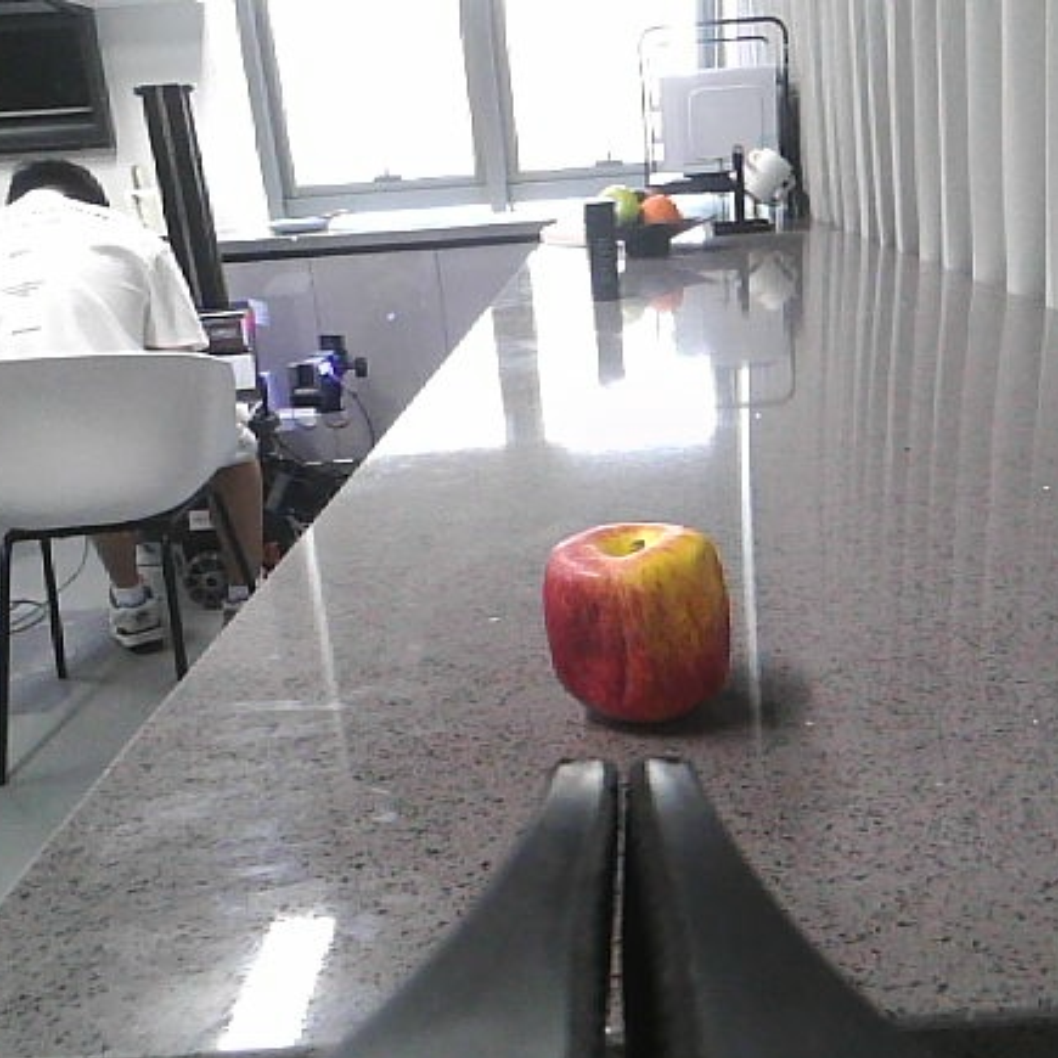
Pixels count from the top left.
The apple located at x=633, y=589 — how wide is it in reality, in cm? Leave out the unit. 6.5
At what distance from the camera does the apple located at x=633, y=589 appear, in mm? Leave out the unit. 411
